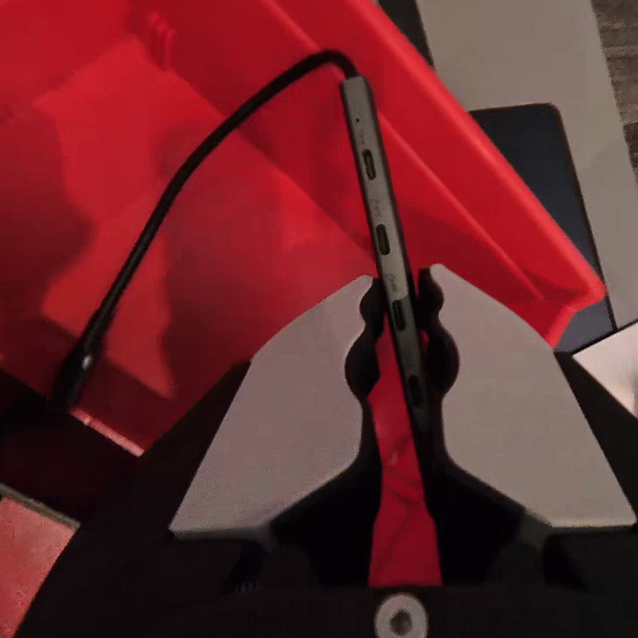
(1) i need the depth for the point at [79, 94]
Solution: roughly 20.5 cm
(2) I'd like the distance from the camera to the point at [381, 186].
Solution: roughly 12.1 cm
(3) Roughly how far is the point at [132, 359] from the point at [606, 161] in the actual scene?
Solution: roughly 32.5 cm
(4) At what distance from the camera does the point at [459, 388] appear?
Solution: roughly 8.4 cm
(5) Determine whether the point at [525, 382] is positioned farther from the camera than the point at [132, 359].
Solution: no
